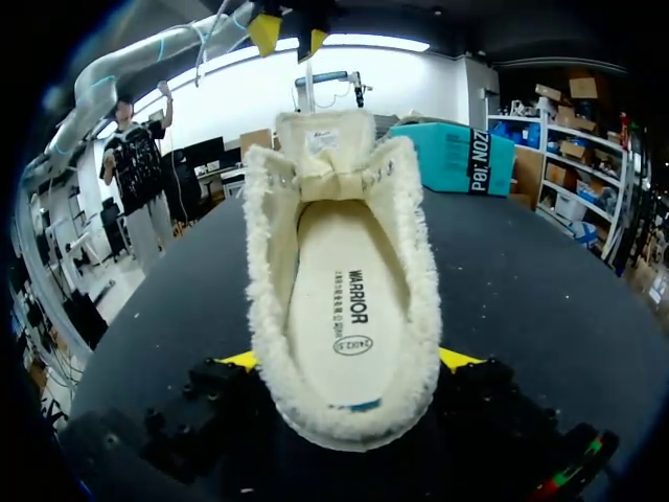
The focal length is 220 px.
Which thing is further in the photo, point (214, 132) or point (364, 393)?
point (214, 132)

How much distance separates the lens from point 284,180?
0.128 m

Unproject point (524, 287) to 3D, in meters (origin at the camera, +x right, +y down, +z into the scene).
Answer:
(0.156, 0.018, 0.149)

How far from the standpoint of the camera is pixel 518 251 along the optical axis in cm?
20.0

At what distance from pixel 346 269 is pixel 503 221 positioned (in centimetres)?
29.4

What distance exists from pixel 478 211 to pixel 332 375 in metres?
0.351

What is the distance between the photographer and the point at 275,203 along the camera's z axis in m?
0.110

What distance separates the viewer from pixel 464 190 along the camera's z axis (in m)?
0.404

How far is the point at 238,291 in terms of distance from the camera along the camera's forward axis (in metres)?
0.165

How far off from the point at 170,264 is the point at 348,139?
257 millimetres

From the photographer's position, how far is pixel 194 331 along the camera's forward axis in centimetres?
12.6

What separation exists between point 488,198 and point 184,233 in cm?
61.5

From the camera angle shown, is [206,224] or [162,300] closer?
[162,300]

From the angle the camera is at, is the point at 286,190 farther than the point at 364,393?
Yes

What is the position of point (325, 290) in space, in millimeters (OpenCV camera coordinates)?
(-13, 13, 123)

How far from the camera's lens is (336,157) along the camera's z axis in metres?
0.165

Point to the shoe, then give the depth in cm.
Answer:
(345, 417), 4.9 cm

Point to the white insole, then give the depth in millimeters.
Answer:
[341,314], 107 millimeters

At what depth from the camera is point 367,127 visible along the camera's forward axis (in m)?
0.154
